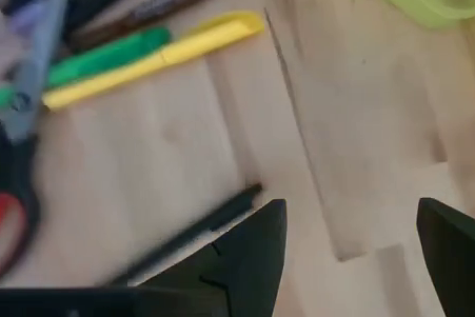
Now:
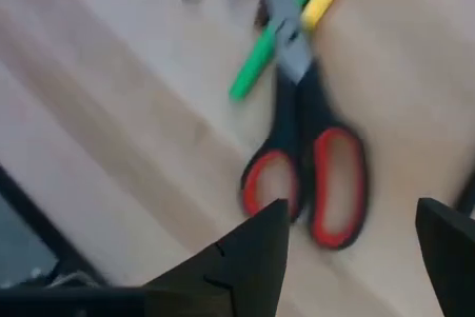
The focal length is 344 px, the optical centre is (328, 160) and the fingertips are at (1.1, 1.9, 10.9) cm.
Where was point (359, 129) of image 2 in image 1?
[44, 207]
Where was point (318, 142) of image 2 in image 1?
out of view
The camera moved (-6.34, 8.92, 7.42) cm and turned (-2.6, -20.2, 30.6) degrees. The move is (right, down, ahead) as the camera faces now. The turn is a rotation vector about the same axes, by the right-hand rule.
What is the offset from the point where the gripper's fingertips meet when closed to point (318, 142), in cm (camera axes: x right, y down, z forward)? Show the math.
Match in image 1: out of view, so can't triangulate
Estimated depth ~ 17.8 cm
Right of the camera = (x - centre x) * depth / focal length = (318 - 328) * 17.8 / 344 = -0.5 cm
Down from the camera = (y - centre y) * depth / focal length = (142 - 160) * 17.8 / 344 = -0.9 cm
From the fingertips = (right, down, depth) - fingertips = (-0.5, -0.9, 17.8) - (1.1, 1.9, 10.9) = (-1.6, -2.8, 6.9) cm
Between the fingers? no
